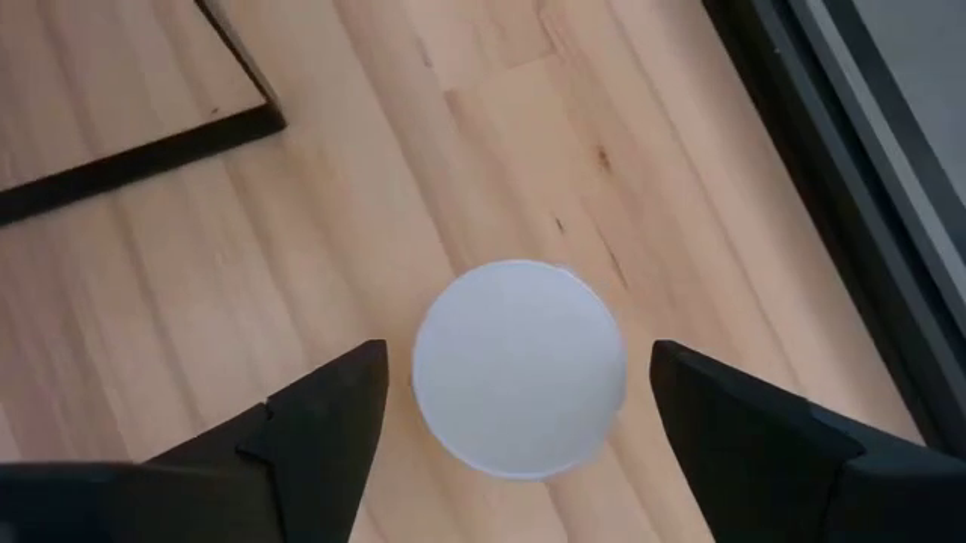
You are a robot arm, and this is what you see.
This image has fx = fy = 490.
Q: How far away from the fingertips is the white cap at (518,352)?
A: 0.6 centimeters.
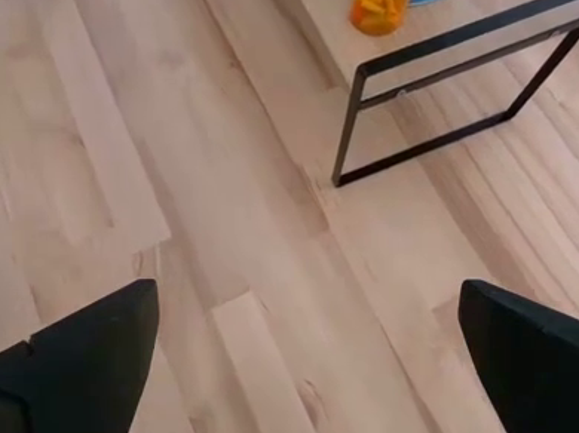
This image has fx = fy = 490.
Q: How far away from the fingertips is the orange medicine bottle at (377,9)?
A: 28.4 centimeters.
